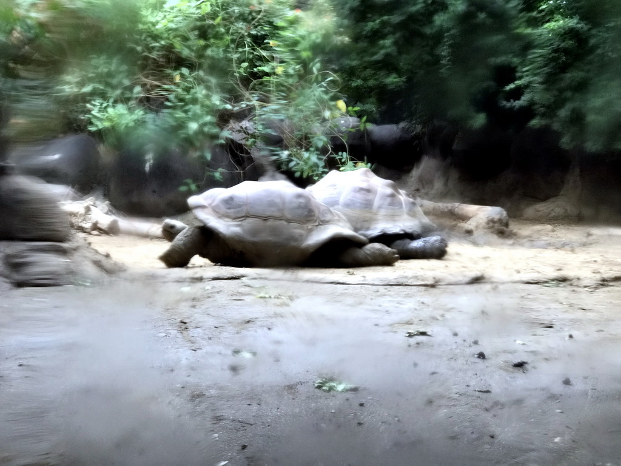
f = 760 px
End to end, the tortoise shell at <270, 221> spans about 0.97 m.
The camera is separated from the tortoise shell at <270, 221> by 4.15 m.
